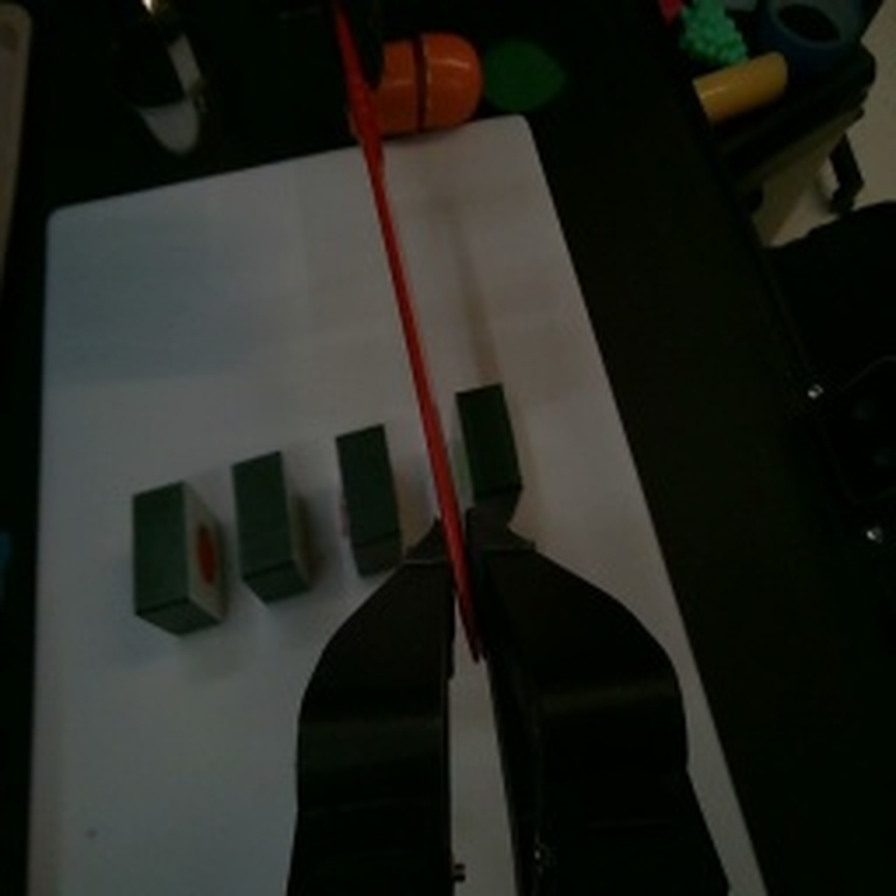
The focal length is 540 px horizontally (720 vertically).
**How wide is the block at (180,561) where the fingers would close on it?**
It measures about 0.030 m.

